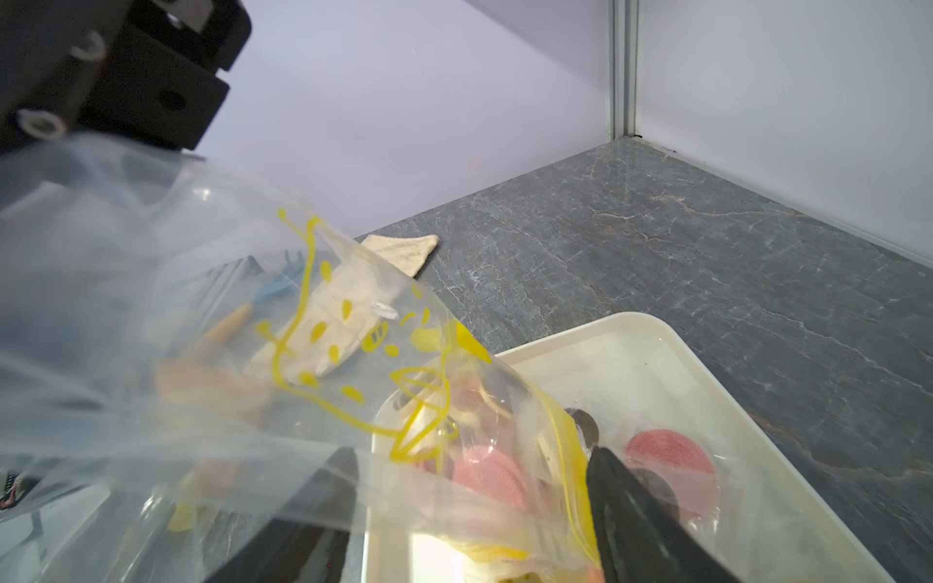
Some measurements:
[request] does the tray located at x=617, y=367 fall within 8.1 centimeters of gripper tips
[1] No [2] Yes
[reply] 1
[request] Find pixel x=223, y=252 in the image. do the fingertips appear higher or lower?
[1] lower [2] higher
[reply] 1
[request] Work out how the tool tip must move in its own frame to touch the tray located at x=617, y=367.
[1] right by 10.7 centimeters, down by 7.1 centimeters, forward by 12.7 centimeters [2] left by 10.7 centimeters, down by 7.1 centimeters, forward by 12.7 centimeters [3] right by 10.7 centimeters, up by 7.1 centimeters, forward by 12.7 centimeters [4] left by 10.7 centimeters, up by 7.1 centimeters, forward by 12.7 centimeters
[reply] 1
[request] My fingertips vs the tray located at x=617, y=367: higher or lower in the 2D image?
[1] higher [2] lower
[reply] 2
